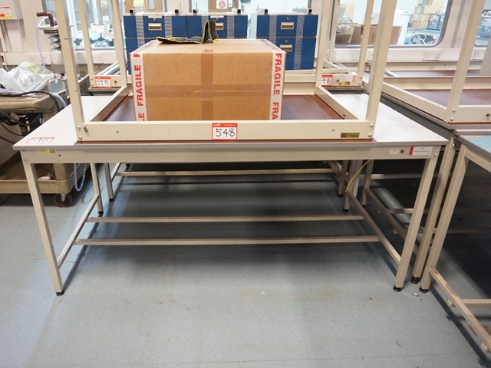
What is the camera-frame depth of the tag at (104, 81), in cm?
252.6
